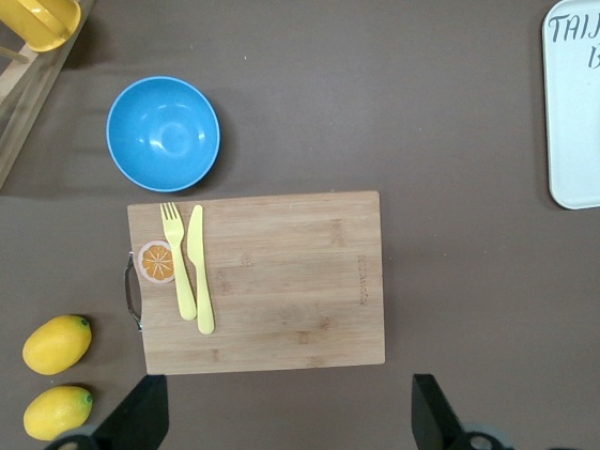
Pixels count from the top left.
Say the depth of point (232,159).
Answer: 549 millimetres
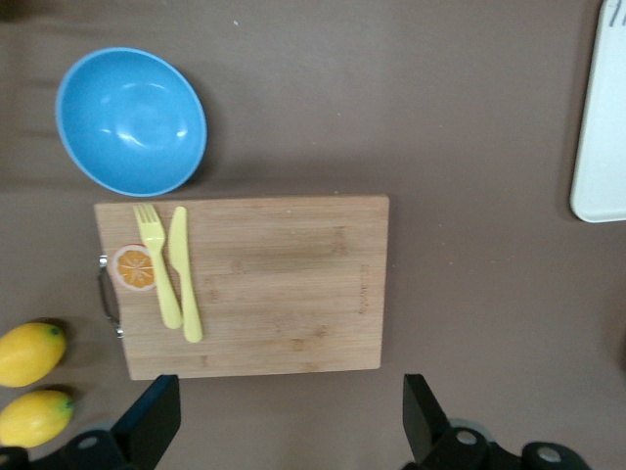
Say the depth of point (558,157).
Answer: 446 millimetres
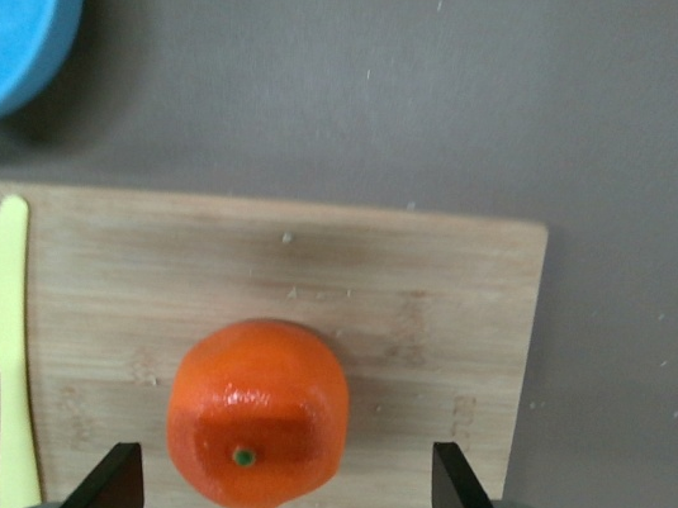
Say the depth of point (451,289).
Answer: 223 millimetres
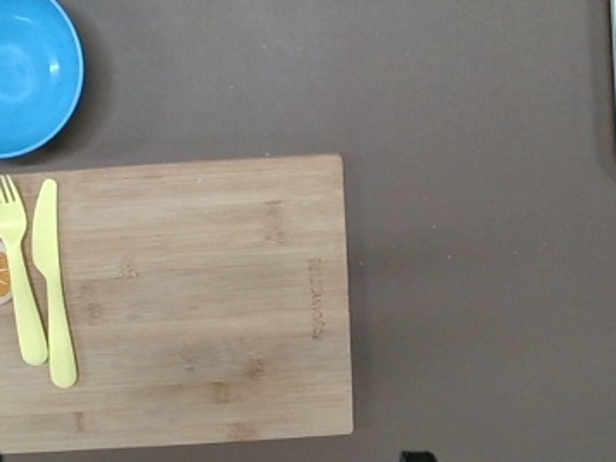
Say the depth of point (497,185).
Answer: 569 millimetres
